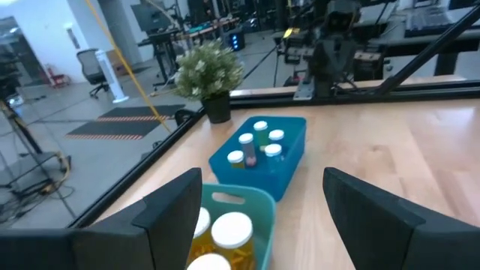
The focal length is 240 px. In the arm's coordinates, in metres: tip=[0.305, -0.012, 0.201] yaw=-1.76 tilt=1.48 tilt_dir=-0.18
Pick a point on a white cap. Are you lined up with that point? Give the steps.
White cap: pixel (232, 227)
Where the gripper would land, going straight down: below the image
Error right in the image: about -0.042 m
Error up in the image: about 0.108 m
Image right, in the arm's axes = (cos(yaw), sin(yaw)) = (cos(-1.76), sin(-1.76)) = (-0.188, -0.982)
Image up, in the arm's axes = (-sin(yaw), cos(yaw)) = (0.982, -0.188)
Move = error right * image right + error up * image up = -0.042 * (-0.188, -0.982) + 0.108 * (0.982, -0.188) = (0.114, 0.021) m
Target = tip + move = (0.305, -0.012) + (0.114, 0.021) = (0.419, 0.009) m
Length of the move = sqrt(0.114^2 + 0.021^2) = 0.116 m
Lined up (within 0.02 m)? 0.116 >= 0.02, so no
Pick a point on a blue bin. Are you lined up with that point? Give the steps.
Blue bin: pixel (256, 176)
Where the gripper would land, going straight down: below the image
Error right in the image: about -0.012 m
Error up in the image: about 0.210 m
Image right, in the arm's axes = (cos(yaw), sin(yaw)) = (cos(-1.76), sin(-1.76)) = (-0.188, -0.982)
Image up, in the arm's axes = (-sin(yaw), cos(yaw)) = (0.982, -0.188)
Move = error right * image right + error up * image up = -0.012 * (-0.188, -0.982) + 0.210 * (0.982, -0.188) = (0.208, -0.028) m
Target = tip + move = (0.305, -0.012) + (0.208, -0.028) = (0.513, -0.040) m
Length of the move = sqrt(0.208^2 + (-0.028)^2) = 0.210 m
Lined up (within 0.02 m)? 0.210 >= 0.02, so no
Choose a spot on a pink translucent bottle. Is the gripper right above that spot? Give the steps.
Pink translucent bottle: pixel (245, 139)
Where the gripper would land, going straight down: below the image
Error right in the image: about -0.024 m
Error up in the image: about 0.318 m
Image right, in the arm's axes = (cos(yaw), sin(yaw)) = (cos(-1.76), sin(-1.76)) = (-0.188, -0.982)
Image up, in the arm's axes = (-sin(yaw), cos(yaw)) = (0.982, -0.188)
Move = error right * image right + error up * image up = -0.024 * (-0.188, -0.982) + 0.318 * (0.982, -0.188) = (0.317, -0.036) m
Target = tip + move = (0.305, -0.012) + (0.317, -0.036) = (0.622, -0.048) m
Length of the move = sqrt(0.317^2 + (-0.036)^2) = 0.319 m
Lined up (within 0.02 m)? 0.319 >= 0.02, so no
